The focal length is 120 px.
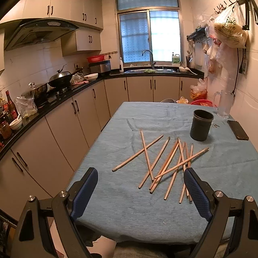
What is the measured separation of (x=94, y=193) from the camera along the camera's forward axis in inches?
10.92

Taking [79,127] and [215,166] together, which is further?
[79,127]

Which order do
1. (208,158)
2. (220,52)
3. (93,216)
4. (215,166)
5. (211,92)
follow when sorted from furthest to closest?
(211,92), (220,52), (208,158), (215,166), (93,216)

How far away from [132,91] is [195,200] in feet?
5.60

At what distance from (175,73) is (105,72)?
97.4 centimetres

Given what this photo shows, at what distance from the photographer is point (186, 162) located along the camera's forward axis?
325 millimetres

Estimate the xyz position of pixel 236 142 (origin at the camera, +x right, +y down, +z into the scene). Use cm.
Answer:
(44.8, 4.9, 36.1)

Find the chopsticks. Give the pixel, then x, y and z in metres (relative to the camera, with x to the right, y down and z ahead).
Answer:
[166,164], at (0.106, 0.104, 0.329)

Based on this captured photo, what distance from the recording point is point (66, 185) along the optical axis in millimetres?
1000

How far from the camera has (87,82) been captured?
137.0 centimetres

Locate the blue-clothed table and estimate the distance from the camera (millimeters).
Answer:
(229,178), 244 millimeters

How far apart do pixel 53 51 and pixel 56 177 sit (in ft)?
5.14

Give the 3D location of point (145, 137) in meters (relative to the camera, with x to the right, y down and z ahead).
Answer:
(0.062, 0.032, 0.456)

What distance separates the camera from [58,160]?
36.99 inches

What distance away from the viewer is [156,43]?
1.72 m

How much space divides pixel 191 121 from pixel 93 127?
1.26 meters

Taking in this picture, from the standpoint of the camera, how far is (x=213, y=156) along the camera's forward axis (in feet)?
1.08

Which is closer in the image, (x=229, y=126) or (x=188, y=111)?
(x=229, y=126)

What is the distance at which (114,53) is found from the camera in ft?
6.18

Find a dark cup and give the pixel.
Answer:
[201, 125]
